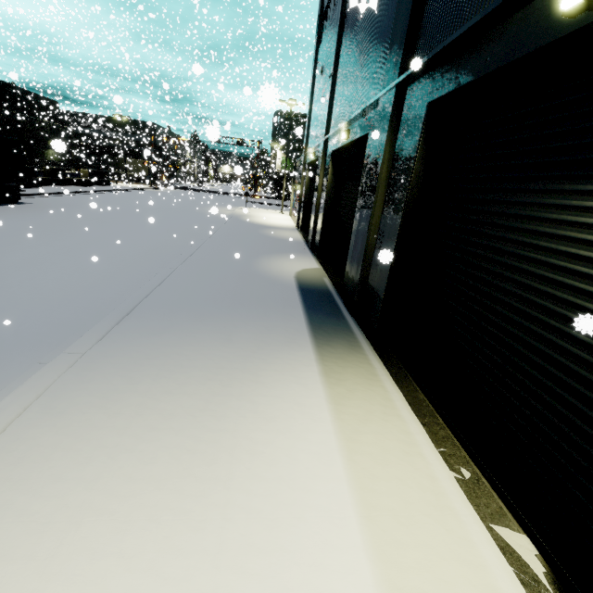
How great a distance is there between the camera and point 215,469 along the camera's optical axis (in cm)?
311

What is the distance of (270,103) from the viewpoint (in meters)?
1.71

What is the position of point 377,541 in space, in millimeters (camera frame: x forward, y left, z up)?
(2629, -719, -2173)

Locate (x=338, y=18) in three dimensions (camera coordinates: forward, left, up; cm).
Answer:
(1173, -167, 1098)

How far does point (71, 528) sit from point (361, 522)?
251 centimetres

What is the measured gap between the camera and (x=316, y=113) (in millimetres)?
17438

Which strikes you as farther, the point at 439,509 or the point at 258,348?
the point at 258,348

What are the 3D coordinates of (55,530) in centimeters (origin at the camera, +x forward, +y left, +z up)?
(244, 199, -193)

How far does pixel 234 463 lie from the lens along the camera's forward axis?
3.19 meters

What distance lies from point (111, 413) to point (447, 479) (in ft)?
13.2

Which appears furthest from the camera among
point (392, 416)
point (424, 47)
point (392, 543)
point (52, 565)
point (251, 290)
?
point (251, 290)

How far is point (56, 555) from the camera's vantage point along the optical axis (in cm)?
229

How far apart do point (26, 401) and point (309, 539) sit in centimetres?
368

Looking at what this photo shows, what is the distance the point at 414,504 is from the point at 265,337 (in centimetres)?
363

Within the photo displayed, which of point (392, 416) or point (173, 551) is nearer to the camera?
point (173, 551)

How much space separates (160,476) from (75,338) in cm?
379

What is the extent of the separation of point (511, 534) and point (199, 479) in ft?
10.4

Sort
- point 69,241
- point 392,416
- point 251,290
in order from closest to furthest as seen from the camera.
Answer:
point 392,416 < point 251,290 < point 69,241

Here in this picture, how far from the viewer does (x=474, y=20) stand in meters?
3.42

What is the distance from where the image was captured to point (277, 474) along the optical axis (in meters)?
3.13

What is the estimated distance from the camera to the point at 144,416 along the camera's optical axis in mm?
3654

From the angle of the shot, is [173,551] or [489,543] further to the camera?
[489,543]

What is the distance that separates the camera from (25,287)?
24.5 ft
